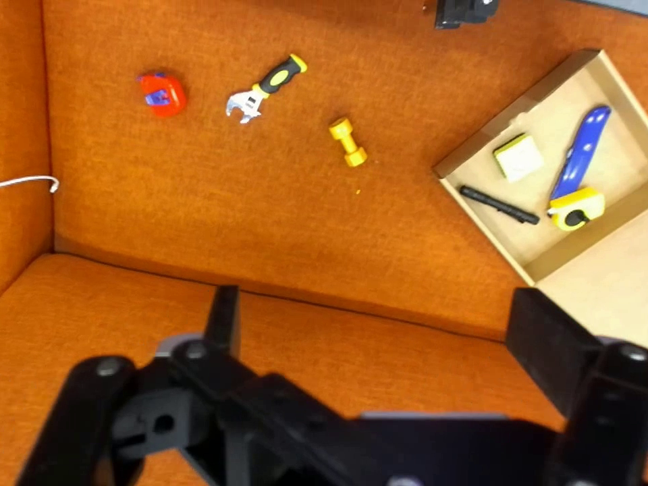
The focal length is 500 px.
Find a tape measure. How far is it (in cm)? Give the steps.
Pixel: (584, 202)
Edge pixels: (571, 193), (584, 225)
Size in pixels = √((584 - 571)² + (225 - 193)²) = 35 px
Real size ≈ 5.2 cm
Distance from the camera = focal length · real size / size in pixels = 500 · 5.2 / 35 = 74.3 cm
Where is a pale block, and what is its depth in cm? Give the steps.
Pixel: (519, 158)
Edge pixels: (509, 141), (529, 175)
Size in pixels = √((529 - 509)² + (175 - 141)²) = 39 px
Real size ≈ 5.9 cm
Distance from the camera = focal length · real size / size in pixels = 500 · 5.9 / 39 = 75.6 cm
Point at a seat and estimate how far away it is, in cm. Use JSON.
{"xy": [231, 209], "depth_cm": 81.8}
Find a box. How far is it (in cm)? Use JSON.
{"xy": [625, 159], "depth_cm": 72.6}
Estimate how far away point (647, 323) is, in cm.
76.4
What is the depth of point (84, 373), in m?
0.105
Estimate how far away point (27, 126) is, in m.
0.758
